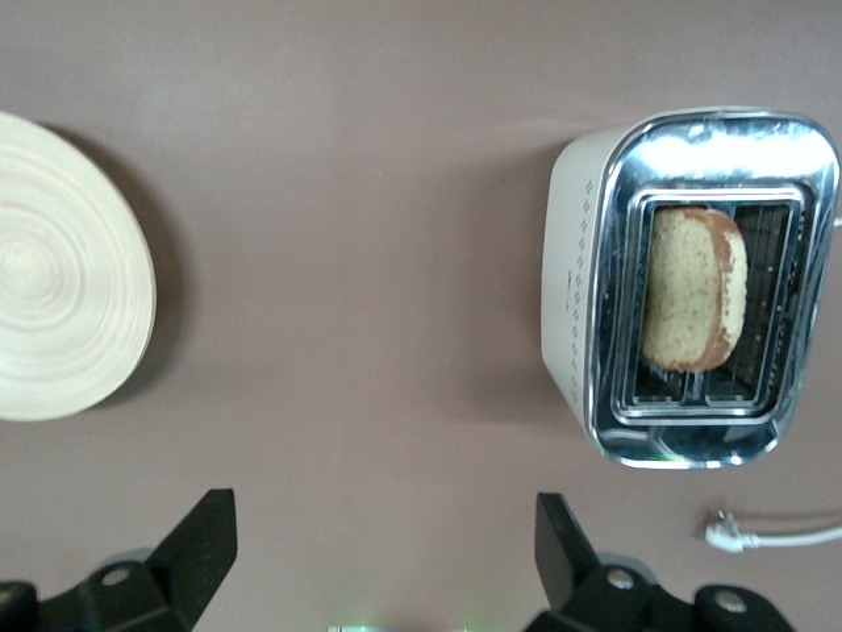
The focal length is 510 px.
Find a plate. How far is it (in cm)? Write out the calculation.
Pixel: (76, 275)
Endpoints: (77, 150), (77, 411)
Apparent span = 411 - 150 = 261 px
Real span ≈ 26.2 cm
Distance from the camera = focal length * real span / apparent span = 510 * 26.2 / 261 = 51.2 cm
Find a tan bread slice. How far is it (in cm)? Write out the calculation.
Pixel: (693, 312)
Endpoints: (689, 370), (703, 209)
Apparent span = sqrt((703 - 689)^2 + (370 - 209)^2) = 162 px
Real span ≈ 10.3 cm
Distance from the camera = focal length * real span / apparent span = 510 * 10.3 / 162 = 32.4 cm
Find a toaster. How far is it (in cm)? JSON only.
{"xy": [755, 165], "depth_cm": 31.3}
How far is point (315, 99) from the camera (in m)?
0.48
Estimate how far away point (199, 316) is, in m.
0.53
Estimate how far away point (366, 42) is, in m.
0.46
